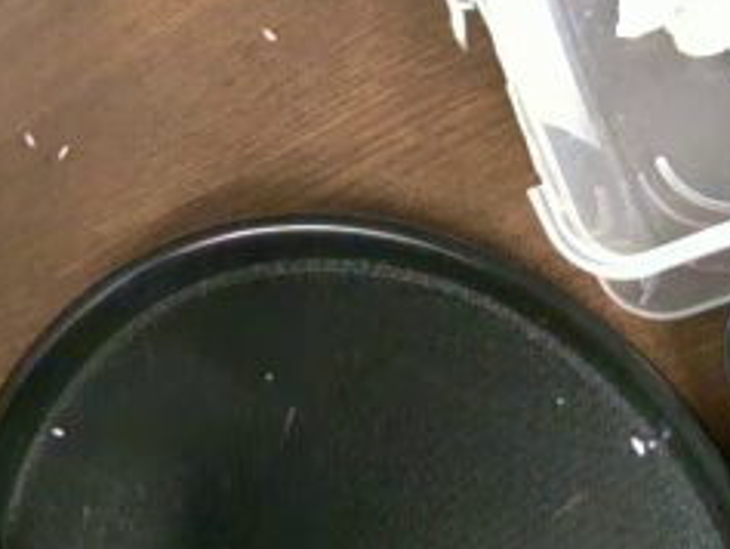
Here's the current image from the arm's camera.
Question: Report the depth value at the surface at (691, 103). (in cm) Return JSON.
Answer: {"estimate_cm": 32.7}

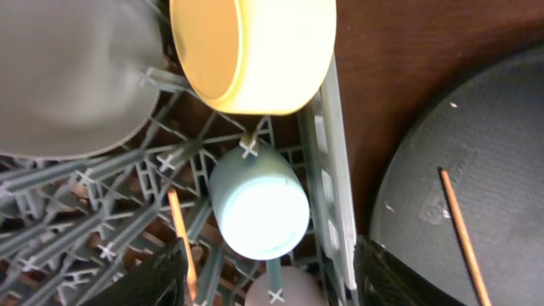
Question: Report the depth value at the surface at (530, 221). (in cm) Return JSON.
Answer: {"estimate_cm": 28.7}

